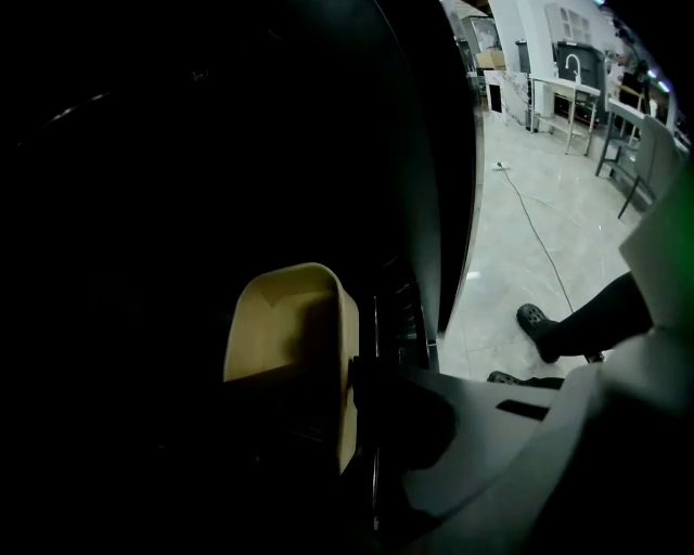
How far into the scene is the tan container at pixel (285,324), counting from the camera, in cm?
The tan container at pixel (285,324) sits about 13.2 cm away.
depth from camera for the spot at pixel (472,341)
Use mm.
The spot at pixel (472,341) sits about 597 mm away.
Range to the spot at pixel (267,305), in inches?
Somewhere near 5.4 in.
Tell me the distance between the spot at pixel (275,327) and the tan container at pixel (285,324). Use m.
Somewhere around 0.011 m.
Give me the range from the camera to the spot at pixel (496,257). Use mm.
Maybe 712 mm.
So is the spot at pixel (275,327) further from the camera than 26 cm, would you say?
No.
